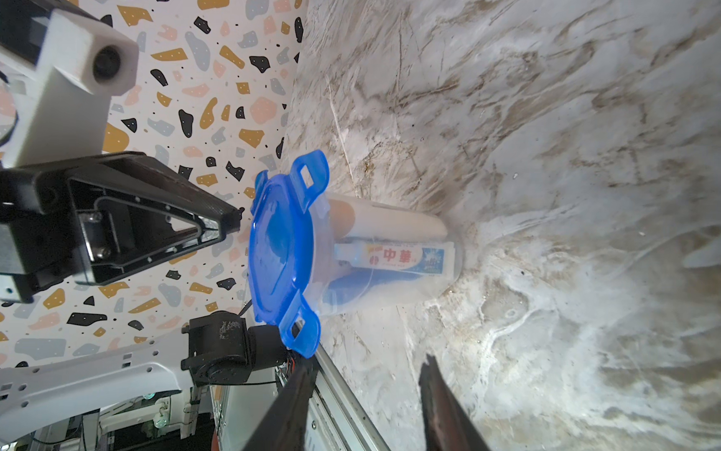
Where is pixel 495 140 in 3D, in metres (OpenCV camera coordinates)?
(0.105, -0.062, 0.217)

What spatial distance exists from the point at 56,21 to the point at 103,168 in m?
0.066

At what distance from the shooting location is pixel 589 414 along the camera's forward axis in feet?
0.520

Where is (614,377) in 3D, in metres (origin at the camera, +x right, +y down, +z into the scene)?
(0.137, 0.076, 0.151)

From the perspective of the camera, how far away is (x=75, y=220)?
15.5 centimetres

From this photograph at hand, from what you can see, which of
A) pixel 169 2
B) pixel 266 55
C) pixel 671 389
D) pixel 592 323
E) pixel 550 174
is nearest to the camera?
pixel 671 389

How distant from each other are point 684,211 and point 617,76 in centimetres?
7.8

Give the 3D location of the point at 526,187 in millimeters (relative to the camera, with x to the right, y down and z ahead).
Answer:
(116, -25, 196)

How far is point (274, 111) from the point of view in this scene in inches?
26.15

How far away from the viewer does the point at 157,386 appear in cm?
36.4

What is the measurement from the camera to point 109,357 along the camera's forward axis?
0.354 m

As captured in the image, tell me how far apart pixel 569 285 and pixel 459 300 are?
0.264 feet

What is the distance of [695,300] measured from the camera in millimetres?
130

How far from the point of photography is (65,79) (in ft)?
0.485

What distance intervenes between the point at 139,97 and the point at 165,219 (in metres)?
0.520

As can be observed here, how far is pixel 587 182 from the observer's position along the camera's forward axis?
167mm

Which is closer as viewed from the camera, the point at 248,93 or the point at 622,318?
the point at 622,318

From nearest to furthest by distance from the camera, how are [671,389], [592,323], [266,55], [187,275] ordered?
[671,389] → [592,323] → [266,55] → [187,275]

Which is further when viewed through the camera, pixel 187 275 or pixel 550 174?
pixel 187 275

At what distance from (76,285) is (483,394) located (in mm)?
750

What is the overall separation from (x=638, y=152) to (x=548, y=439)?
6.52 inches

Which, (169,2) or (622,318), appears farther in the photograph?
(169,2)

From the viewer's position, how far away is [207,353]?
382 mm
